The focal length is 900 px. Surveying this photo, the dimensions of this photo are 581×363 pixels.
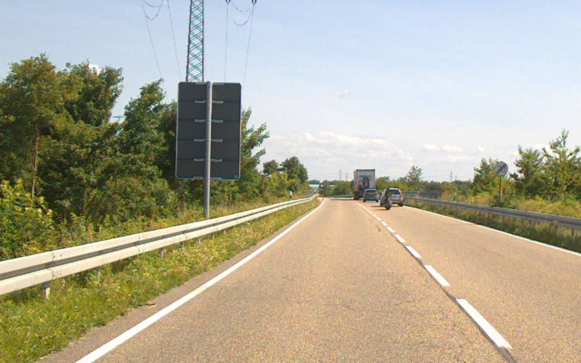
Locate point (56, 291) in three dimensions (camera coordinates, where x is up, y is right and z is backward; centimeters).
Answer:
(-118, -261, -1029)

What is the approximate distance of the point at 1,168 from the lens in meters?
34.1

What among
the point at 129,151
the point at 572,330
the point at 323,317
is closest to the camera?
the point at 572,330

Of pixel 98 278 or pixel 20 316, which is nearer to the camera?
pixel 20 316

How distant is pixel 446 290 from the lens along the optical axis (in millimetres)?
13593

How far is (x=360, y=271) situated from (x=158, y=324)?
7252 mm

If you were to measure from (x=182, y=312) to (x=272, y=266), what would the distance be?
273 inches

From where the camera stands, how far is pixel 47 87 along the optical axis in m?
29.9

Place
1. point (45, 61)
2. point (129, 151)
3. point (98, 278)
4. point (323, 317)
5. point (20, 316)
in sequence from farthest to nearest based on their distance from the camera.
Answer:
point (129, 151), point (45, 61), point (98, 278), point (323, 317), point (20, 316)

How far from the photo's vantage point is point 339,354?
831cm

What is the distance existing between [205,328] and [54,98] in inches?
863

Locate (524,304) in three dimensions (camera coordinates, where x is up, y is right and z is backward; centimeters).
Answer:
(-157, 314, -1196)

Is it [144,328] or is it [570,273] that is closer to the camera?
[144,328]

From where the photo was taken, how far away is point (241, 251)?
21.4 m

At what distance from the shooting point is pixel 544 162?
204 feet

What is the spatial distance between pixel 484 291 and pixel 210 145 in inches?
769

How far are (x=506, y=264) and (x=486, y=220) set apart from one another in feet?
66.7

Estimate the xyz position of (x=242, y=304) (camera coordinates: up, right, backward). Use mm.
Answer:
(-1540, -632, -11955)

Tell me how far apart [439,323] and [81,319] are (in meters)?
3.96

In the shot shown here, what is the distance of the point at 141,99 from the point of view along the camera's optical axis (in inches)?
1568

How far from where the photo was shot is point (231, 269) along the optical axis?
55.8 ft

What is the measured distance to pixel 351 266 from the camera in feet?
59.3

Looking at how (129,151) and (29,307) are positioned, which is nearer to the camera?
(29,307)
